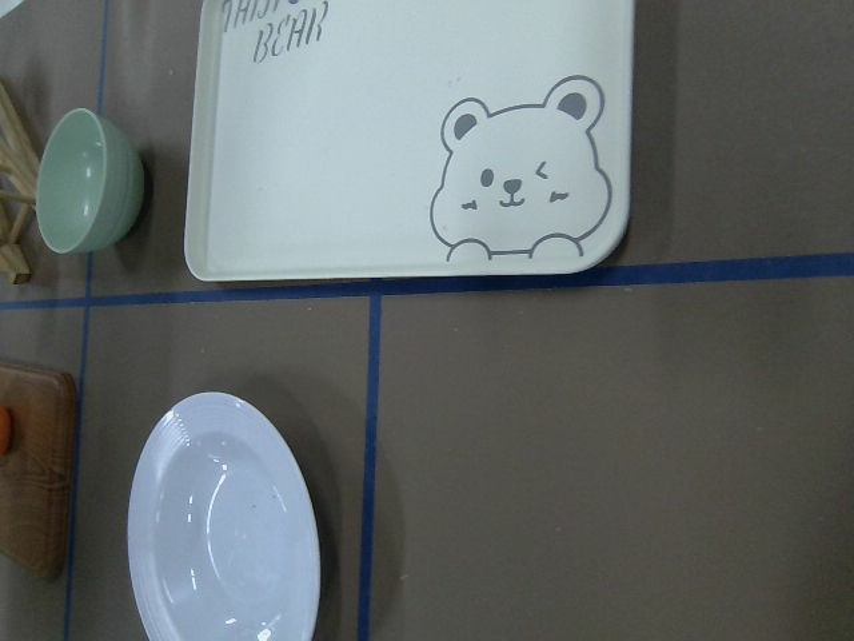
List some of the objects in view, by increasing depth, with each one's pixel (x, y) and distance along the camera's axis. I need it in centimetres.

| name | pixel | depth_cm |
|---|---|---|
| white bear tray | [331, 138] | 43.4 |
| white plate | [223, 545] | 47.0 |
| light green bowl | [91, 179] | 56.3 |
| brown wooden board | [36, 472] | 63.5 |
| wooden rack | [19, 160] | 65.5 |
| orange object | [6, 419] | 66.2 |

